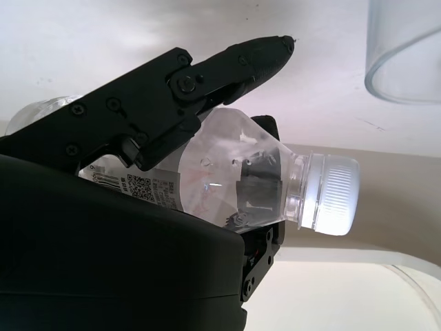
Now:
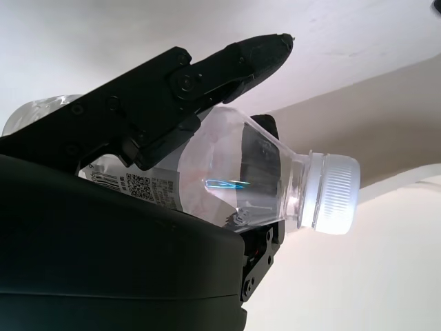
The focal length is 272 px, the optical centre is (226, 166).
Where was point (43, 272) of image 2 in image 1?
on the gripper
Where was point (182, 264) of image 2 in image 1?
on the gripper
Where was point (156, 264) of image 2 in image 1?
on the gripper
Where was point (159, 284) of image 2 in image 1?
on the gripper
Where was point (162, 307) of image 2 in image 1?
on the gripper
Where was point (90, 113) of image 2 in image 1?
on the gripper
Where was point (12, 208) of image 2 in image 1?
on the gripper
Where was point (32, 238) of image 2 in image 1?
on the gripper
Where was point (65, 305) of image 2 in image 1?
on the gripper
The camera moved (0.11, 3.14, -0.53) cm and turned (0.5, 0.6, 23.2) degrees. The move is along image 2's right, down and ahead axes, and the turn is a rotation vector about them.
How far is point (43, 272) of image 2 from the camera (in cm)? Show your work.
Same point in image 1: it moves with the camera, so can't triangulate
Depth by eye: about 4.8 cm
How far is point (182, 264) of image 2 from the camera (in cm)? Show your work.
Same point in image 1: it moves with the camera, so can't triangulate
Depth by eye: about 6.9 cm
